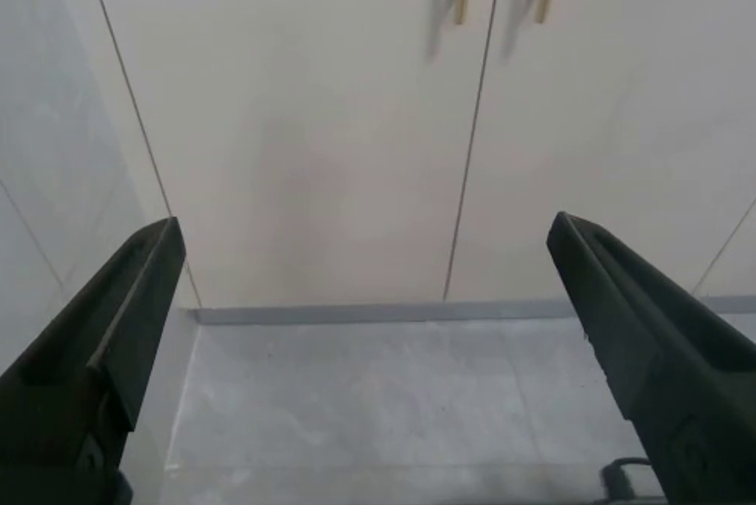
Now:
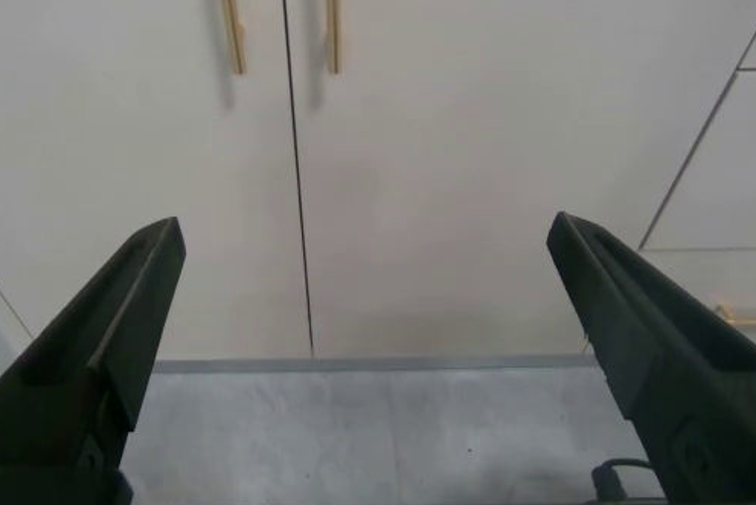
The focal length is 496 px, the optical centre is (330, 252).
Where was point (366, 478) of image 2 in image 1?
[494, 408]
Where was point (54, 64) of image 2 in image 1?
[302, 26]
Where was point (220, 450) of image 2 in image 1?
[358, 388]
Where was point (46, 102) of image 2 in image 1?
[284, 60]
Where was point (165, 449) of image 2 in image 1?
[308, 388]
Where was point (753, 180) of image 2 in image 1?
out of view
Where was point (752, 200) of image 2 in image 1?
out of view
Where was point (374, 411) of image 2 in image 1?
[489, 353]
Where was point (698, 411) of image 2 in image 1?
on the gripper
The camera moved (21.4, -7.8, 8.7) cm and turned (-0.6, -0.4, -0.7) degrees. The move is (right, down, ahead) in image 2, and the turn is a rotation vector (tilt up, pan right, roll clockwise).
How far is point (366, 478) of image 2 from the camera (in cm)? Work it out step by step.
Same point in image 1: (494, 408)
Lens distortion: small
Without the rotation = (494, 408) rotated by (0.6, 0.4, 0.7) degrees = (495, 405)
Disparity in x = 495 − 366 = 129 px
Pixels from centre = 495 − 330 = 165 px
Depth = (focal length × move right − pixels from centre × move ahead) / disparity = (496 × 21.4 − 165 × 8.7) / 129 = (10614.4 − 1435.5) / 129 = 9178.9 / 129 = 71.2 cm
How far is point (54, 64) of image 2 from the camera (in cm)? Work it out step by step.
Same point in image 1: (302, 26)
Lens distortion: small
Without the rotation = (302, 26) rotated by (0.6, 0.4, 0.7) degrees = (308, 19)
Disparity in x = 308 − 54 = 254 px
Pixels from centre = 308 − 330 = -22 px
Depth = (focal length × move right − pixels from centre × move ahead) / disparity = (496 × 21.4 − (-22) × 8.7) / 254 = (10614.4 − (-191.4)) / 254 = 10805.8 / 254 = 42.5 cm
